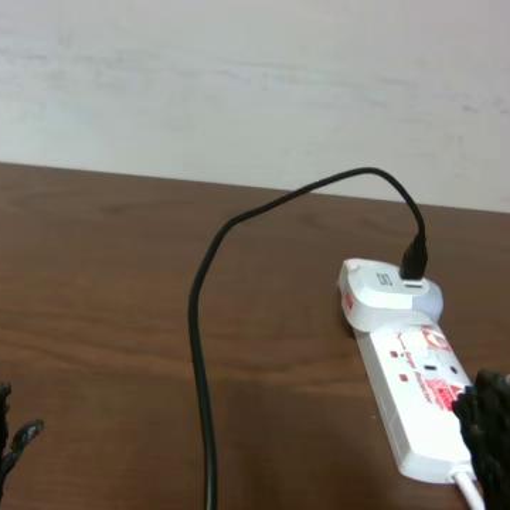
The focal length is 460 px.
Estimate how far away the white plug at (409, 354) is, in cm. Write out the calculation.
Real size ~ 16.0 cm
Edge pixels: (379, 262), (450, 481)
Size in pixels = sqrt((450 - 379)**2 + (481 - 262)**2) = 230 px
Distance from the camera = focal length * real size / size in pixels = 460 * 16.0 / 230 = 32.0 cm
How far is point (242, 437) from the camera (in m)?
0.284
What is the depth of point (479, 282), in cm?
45.9
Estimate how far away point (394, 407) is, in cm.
29.0
